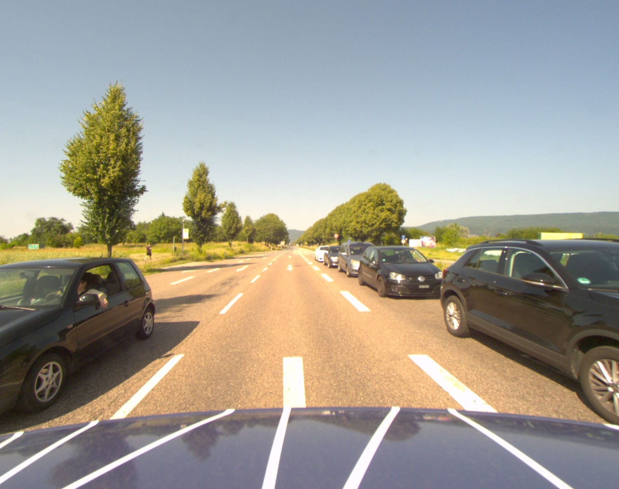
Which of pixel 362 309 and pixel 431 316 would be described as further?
pixel 362 309

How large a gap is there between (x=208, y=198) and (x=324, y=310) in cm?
3124

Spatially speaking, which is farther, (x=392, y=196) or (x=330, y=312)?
(x=392, y=196)

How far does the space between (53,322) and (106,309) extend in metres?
0.95

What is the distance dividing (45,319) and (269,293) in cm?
783

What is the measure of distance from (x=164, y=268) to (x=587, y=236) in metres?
37.4

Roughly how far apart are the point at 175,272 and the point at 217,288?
9.47m

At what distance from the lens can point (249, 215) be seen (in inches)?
3059

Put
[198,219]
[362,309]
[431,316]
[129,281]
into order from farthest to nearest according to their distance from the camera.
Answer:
[198,219] > [362,309] > [431,316] > [129,281]

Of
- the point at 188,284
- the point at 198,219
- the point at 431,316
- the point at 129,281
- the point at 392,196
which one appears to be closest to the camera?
the point at 129,281

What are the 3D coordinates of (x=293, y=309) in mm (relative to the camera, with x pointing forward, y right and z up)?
(8172, -407, -1665)

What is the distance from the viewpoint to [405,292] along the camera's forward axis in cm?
852

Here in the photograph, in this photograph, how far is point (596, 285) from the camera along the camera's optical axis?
4228 millimetres

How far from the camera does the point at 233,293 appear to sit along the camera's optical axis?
36.5ft

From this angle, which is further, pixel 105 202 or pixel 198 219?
pixel 198 219

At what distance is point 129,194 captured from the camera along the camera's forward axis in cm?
1833

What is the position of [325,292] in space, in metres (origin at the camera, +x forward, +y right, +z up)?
(11.17, 0.53, -1.64)

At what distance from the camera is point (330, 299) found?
9625mm

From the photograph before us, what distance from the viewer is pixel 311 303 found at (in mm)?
9041

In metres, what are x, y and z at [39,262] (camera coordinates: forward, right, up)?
(20.22, -18.00, -1.20)

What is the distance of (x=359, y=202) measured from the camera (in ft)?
265

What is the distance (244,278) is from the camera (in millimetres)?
16013

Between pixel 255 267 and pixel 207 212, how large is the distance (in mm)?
15899
